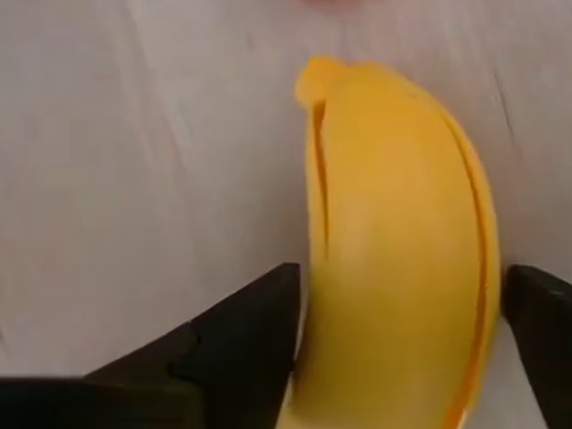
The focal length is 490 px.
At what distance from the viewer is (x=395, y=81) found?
0.08 meters

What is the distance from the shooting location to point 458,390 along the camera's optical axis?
81 millimetres

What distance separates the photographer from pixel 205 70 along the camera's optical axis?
10.1 centimetres

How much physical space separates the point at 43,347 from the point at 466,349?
0.10 metres

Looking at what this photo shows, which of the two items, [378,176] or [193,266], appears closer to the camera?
[378,176]

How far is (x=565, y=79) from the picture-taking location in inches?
3.17

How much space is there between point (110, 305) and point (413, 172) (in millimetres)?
75

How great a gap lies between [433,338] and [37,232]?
0.09 metres

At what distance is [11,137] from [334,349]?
8.5 centimetres

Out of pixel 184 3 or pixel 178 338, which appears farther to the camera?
pixel 184 3

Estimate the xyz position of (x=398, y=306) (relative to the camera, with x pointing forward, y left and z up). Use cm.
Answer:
(8.0, -1.9, -1.5)

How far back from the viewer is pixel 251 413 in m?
0.07

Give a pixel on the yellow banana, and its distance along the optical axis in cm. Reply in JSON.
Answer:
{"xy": [399, 302], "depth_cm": 8.0}

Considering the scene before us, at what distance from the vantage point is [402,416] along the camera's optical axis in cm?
8.4

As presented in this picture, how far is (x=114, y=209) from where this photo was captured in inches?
4.43

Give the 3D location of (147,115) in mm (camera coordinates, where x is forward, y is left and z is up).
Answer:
(106, 28, 20)

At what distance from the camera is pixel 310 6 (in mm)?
92
